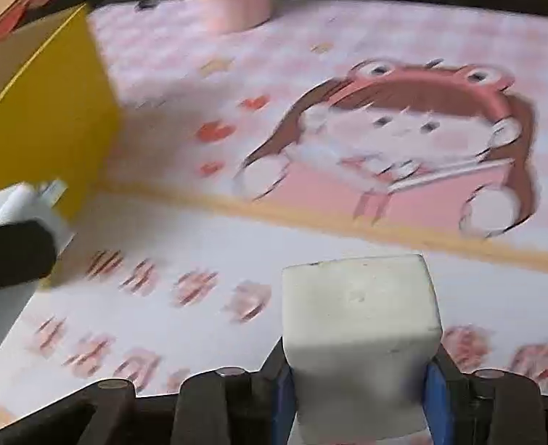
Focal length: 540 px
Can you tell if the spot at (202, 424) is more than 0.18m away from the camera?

no

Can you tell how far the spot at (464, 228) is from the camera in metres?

Its depth is about 0.315m.

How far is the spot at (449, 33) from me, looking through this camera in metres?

That's 0.505m.

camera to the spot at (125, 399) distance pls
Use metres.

Its depth is about 0.088m.

